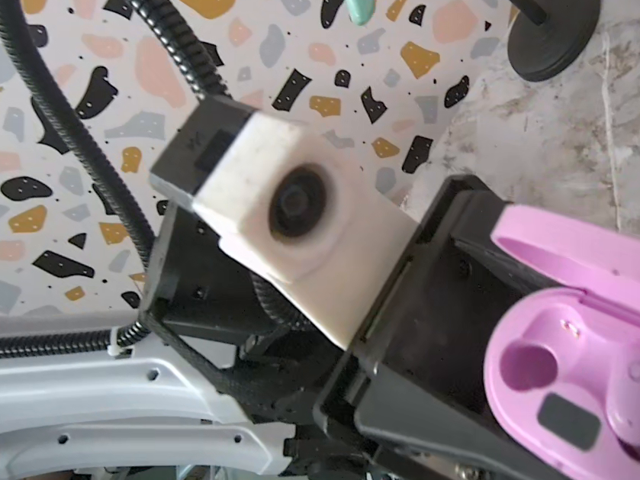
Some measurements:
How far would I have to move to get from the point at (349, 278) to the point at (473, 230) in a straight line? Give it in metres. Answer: That's roughly 0.045 m.
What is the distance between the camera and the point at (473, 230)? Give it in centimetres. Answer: 16.5 cm.
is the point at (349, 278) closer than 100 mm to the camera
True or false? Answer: false
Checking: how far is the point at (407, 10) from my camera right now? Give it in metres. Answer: Around 0.632 m.
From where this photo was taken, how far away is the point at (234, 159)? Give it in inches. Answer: Roughly 5.5 in from the viewpoint.
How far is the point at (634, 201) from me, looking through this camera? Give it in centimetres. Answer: It's roughly 37.4 cm from the lens.
